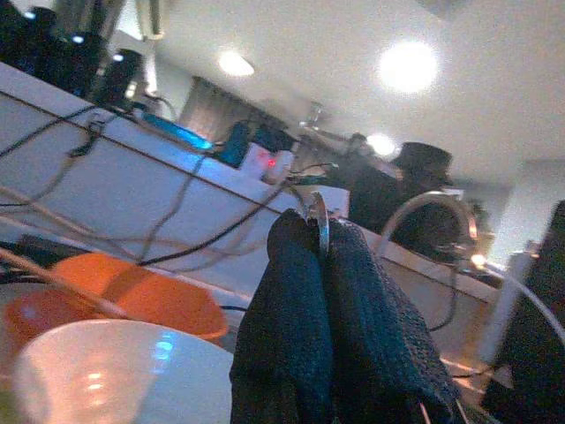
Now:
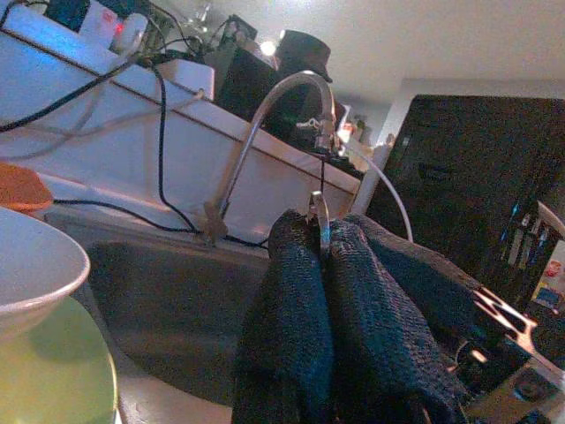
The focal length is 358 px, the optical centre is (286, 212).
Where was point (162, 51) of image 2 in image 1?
[301, 175]
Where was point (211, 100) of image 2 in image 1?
[346, 217]
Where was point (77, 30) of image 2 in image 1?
[239, 168]
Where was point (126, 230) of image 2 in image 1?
hidden
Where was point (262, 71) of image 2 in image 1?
[388, 185]
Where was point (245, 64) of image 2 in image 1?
[372, 180]
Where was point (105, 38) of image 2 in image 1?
[260, 172]
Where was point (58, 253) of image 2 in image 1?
hidden
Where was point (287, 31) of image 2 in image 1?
[406, 144]
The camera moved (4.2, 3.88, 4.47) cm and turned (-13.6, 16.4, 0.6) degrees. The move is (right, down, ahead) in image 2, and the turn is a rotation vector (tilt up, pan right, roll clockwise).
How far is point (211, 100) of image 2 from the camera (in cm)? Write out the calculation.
Match in image 1: (346, 217)
Lens distortion: small
With the camera's turn undone = (346, 217) rotated by (13.6, -16.4, -0.6) degrees = (242, 130)
Parallax in x = 242 - 211 = 31 px
Pixels from centre = 242 - 286 = -44 px
Depth = (focal length · move right - pixels from centre · move ahead) / parallax = (358 · 4.2 - (-44) · 4.47) / 31 = (1503.6 - (-196.68)) / 31 = 1700.28 / 31 = 54.8 cm
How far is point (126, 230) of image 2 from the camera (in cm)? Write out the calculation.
Match in image 1: hidden, so can't triangulate
Estimated depth ≈ 51.4 cm
